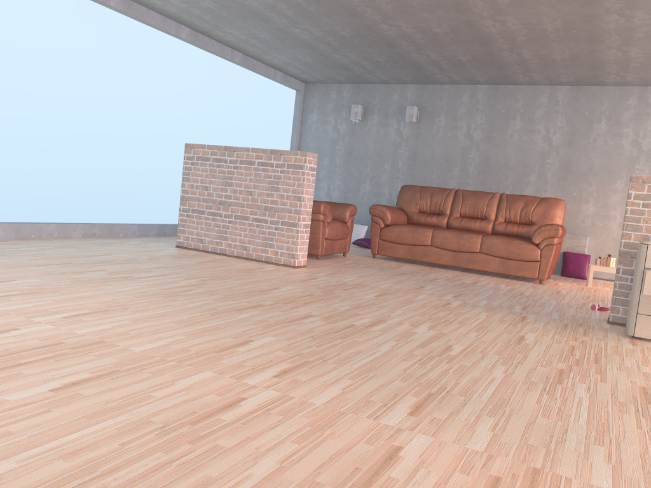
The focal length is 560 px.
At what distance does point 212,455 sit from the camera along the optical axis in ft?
4.61

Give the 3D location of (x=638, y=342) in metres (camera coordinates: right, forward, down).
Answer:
(1.90, 3.42, 0.60)

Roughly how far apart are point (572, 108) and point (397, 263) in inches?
127

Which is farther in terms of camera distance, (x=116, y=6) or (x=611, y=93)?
(x=611, y=93)

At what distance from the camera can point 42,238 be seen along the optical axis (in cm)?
528

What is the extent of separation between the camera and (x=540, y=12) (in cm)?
491

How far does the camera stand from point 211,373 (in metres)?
2.01

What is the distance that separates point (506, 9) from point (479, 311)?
2.77 meters

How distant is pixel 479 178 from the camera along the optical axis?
7955 mm

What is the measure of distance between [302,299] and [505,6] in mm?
3185

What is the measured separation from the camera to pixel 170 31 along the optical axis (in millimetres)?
6386

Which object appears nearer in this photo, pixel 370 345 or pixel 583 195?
pixel 370 345

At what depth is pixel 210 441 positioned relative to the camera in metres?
1.48

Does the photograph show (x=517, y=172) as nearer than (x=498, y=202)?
No

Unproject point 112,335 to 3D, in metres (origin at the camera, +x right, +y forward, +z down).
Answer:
(-0.89, 2.35, 0.38)

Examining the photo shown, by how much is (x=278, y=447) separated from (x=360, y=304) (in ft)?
7.34

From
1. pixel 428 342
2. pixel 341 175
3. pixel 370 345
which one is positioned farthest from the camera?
pixel 341 175

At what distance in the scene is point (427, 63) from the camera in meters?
7.07

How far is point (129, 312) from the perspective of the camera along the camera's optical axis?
279 centimetres

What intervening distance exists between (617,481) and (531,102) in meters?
6.91

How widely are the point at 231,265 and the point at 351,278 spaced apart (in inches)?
40.9

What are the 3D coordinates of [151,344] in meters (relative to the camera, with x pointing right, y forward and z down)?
(-0.71, 2.29, 0.41)

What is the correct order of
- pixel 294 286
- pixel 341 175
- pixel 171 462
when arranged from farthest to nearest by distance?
pixel 341 175
pixel 294 286
pixel 171 462
